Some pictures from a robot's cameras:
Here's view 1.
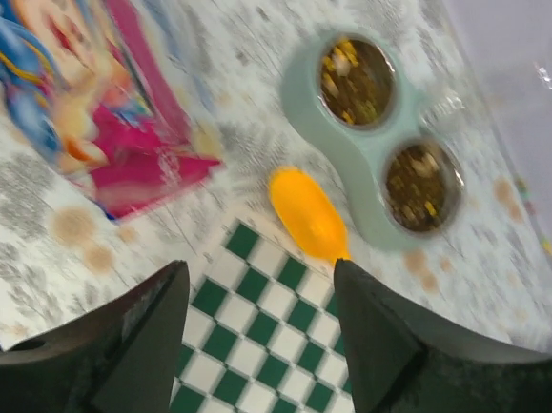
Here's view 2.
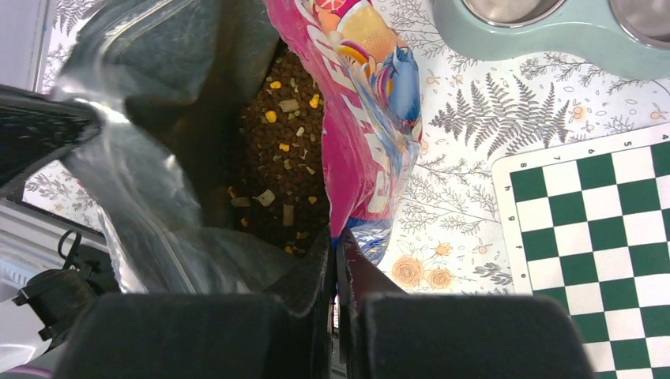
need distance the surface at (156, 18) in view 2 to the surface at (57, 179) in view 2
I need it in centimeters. about 51.4 centimetres
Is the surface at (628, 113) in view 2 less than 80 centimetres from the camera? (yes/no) yes
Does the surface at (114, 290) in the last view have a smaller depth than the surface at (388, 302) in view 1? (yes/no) no
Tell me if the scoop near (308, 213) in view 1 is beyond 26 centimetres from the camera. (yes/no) yes
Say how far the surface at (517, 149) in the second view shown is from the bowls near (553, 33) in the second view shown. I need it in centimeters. about 12.8 centimetres
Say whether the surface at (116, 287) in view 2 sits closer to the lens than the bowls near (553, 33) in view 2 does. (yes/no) no
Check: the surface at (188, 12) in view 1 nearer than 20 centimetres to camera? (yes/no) no
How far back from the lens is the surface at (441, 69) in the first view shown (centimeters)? about 62.3 centimetres
